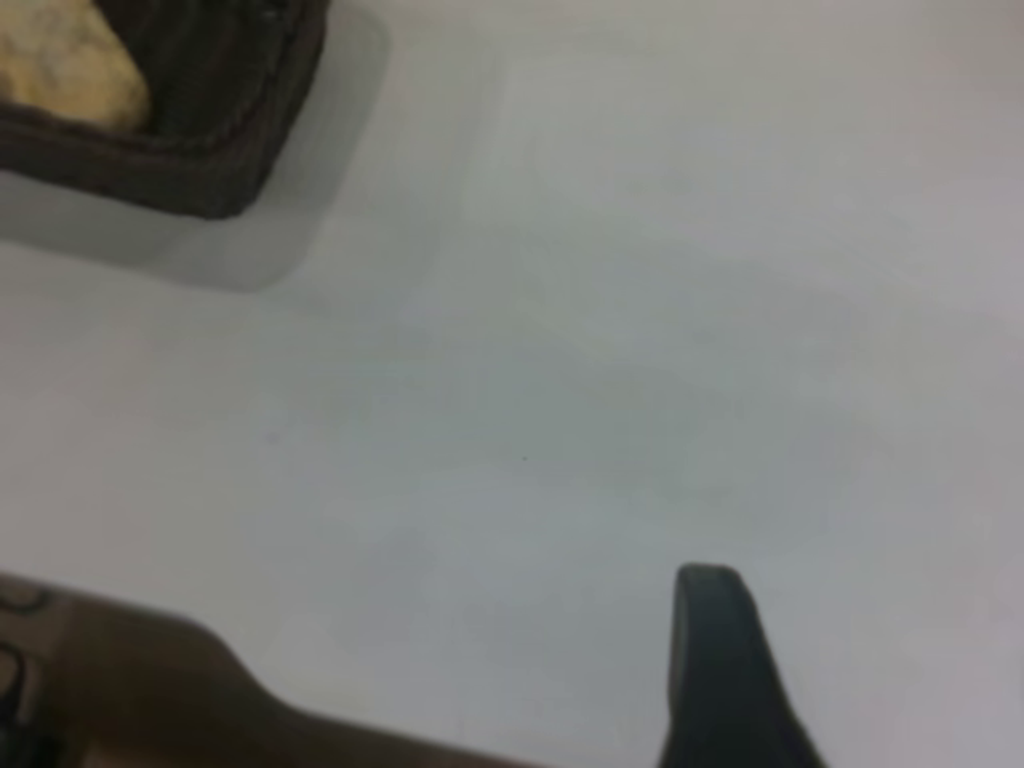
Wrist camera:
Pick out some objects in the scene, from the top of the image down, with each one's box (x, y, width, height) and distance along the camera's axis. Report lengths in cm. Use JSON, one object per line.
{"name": "dark brown wicker basket", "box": [0, 0, 328, 219], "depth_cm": 52.5}
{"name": "beige bread", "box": [0, 0, 150, 131], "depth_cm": 44.6}

